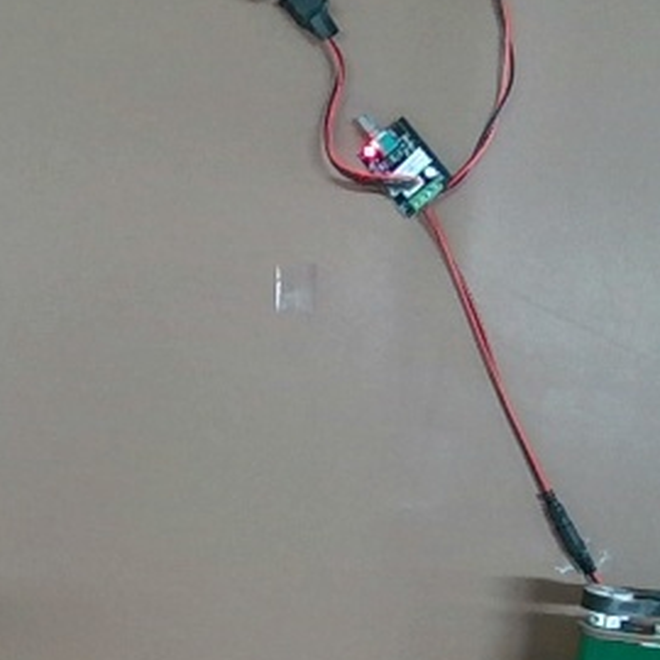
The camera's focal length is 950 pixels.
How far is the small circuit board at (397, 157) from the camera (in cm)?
56.3
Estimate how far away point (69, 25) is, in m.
0.551
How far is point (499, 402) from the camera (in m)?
0.588
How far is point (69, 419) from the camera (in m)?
0.578
